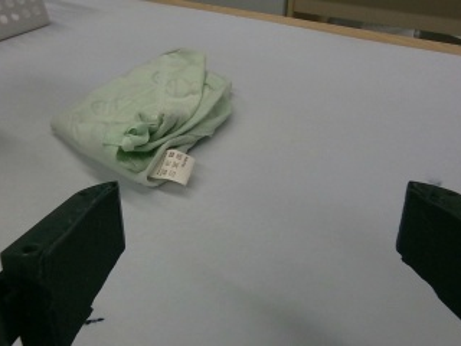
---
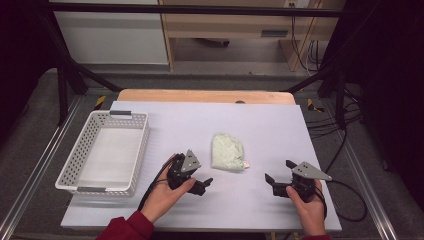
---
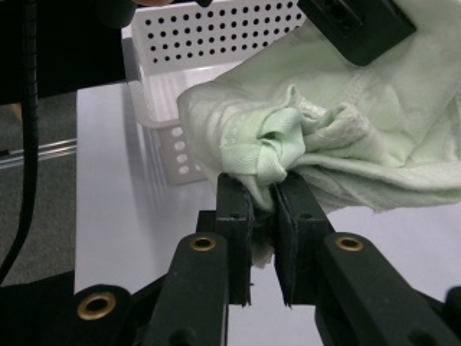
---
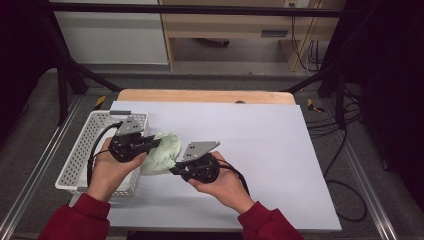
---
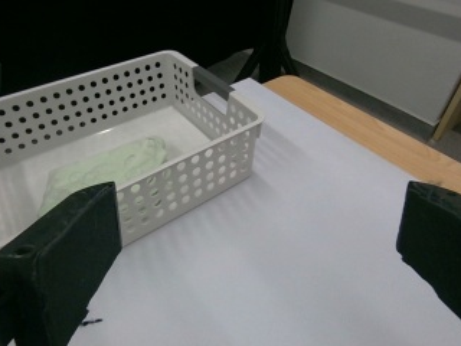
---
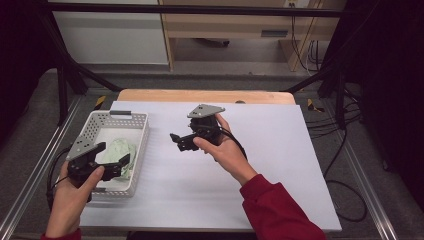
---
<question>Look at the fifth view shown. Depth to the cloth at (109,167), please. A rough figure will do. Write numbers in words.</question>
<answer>Three hundred fifty-five millimetres.</answer>
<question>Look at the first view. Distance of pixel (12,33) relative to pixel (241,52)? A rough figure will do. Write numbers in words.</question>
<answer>Three hundred millimetres.</answer>
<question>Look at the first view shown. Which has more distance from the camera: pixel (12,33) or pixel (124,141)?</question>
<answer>Pixel (12,33).</answer>
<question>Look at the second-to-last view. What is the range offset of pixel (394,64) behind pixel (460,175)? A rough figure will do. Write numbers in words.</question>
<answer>Nine hundred twenty-three millimetres.</answer>
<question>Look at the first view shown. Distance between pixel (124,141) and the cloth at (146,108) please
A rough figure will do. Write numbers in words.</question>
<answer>Forty-eight millimetres.</answer>
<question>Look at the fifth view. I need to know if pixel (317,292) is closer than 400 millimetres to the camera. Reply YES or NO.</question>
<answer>YES.</answer>
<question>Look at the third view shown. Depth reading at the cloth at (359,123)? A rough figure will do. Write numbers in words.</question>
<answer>Eighty-nine millimetres.</answer>
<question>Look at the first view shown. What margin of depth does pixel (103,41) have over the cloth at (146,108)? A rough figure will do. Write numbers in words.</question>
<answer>One hundred fifty-two millimetres.</answer>
